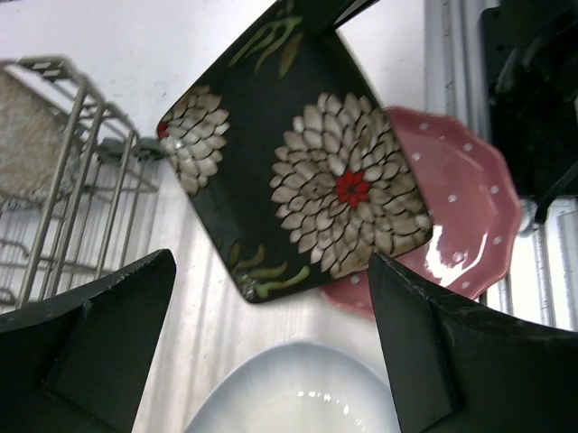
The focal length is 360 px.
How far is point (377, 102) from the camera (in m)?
0.229
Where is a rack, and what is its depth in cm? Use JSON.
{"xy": [63, 257], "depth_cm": 23.8}
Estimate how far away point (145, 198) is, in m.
0.395
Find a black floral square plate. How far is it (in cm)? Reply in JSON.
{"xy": [282, 148], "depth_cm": 28.3}
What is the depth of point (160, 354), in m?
0.344
